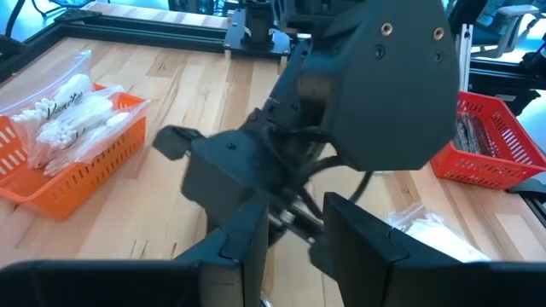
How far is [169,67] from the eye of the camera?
0.489 meters

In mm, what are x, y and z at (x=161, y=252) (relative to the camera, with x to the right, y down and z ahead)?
(-105, 90, 256)

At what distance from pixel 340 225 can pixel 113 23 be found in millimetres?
670

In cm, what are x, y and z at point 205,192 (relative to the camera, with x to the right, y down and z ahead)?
(-4.0, 2.1, 15.9)

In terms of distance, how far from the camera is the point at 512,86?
57.7cm

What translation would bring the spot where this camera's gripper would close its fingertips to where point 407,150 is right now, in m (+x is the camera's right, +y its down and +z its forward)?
(0.052, -0.022, 0.020)

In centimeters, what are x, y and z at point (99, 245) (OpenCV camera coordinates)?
(-16.3, 8.3, 25.4)

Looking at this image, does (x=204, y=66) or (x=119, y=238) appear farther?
(x=204, y=66)

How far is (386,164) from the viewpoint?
0.422ft

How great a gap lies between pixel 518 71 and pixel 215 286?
79.3 centimetres

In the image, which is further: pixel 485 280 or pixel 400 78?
pixel 400 78

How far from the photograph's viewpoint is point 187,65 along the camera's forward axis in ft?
1.649

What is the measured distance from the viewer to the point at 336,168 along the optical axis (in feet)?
1.167

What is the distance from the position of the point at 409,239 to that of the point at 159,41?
591 millimetres

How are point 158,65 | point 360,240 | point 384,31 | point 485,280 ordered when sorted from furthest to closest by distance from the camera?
point 158,65 > point 384,31 > point 360,240 > point 485,280

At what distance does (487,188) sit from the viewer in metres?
0.360

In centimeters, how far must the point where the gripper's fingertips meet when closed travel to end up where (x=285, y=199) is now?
4.6

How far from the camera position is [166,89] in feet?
1.445

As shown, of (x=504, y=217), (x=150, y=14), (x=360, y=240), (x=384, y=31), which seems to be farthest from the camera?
(x=150, y=14)

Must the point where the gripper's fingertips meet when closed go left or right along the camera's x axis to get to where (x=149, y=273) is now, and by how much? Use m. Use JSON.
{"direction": "left", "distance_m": 0.025}

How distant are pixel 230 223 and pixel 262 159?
0.096 meters

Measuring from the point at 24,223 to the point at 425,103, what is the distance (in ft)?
1.140

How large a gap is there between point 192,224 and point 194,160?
0.473ft

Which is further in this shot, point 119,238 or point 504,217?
point 504,217

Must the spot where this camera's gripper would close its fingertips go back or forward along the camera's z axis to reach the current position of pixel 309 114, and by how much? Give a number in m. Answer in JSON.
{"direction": "forward", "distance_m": 0.041}

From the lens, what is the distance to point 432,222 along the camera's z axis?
0.295 metres

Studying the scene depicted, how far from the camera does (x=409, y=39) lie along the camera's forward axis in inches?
4.67
